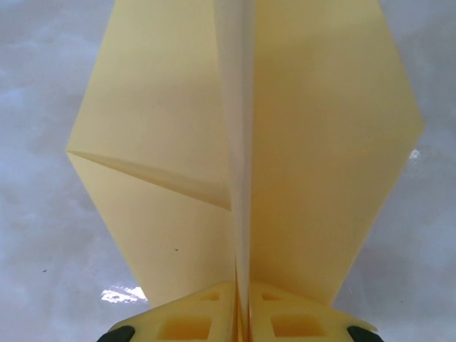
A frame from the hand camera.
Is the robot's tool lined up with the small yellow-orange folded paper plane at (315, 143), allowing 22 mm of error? No.
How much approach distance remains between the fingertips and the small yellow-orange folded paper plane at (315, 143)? 22 mm.
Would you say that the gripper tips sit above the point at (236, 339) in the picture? Yes.
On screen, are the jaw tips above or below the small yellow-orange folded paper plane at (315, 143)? Below.
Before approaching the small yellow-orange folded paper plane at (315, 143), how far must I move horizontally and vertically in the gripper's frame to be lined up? Right 23 mm; up 43 mm.
